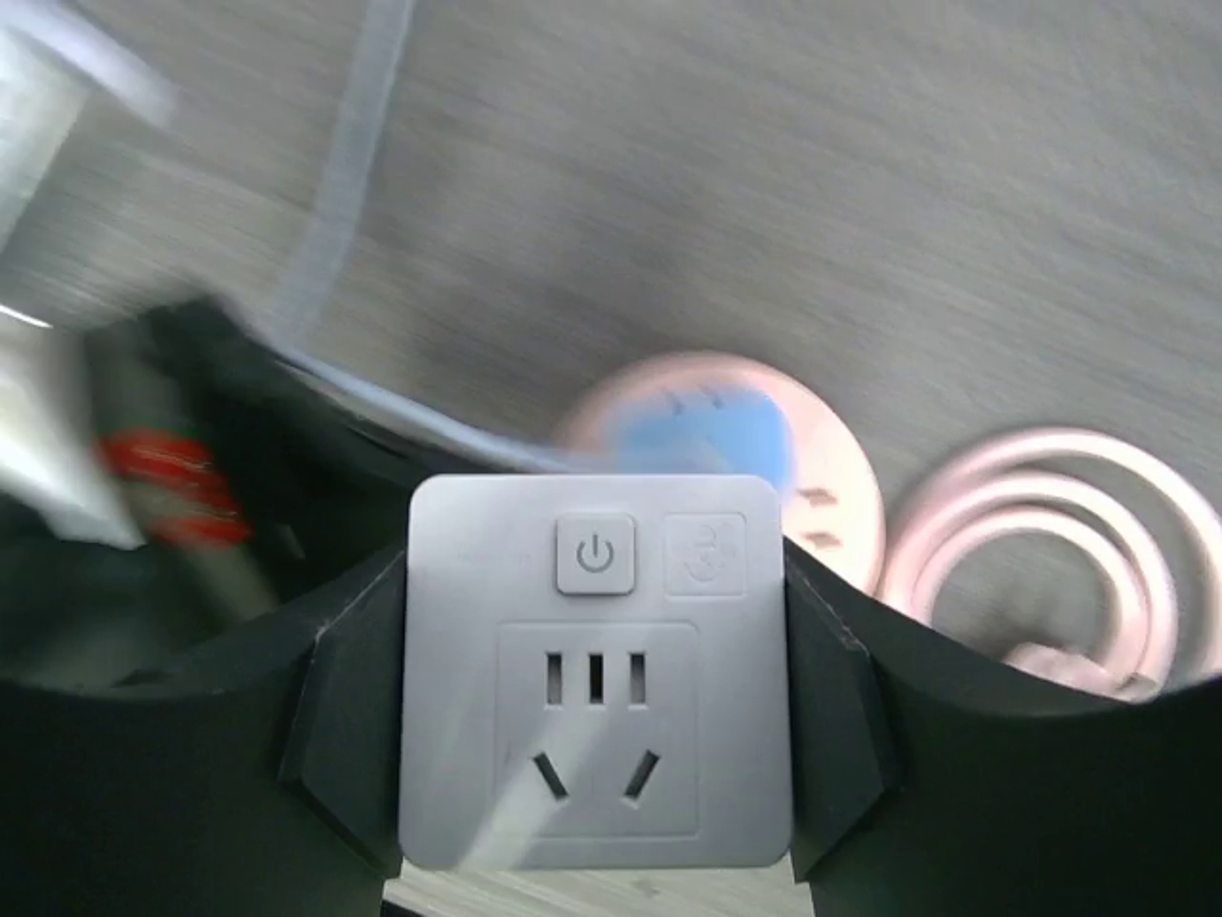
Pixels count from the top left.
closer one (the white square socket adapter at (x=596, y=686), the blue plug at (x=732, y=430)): white square socket adapter
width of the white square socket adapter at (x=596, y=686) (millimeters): 57
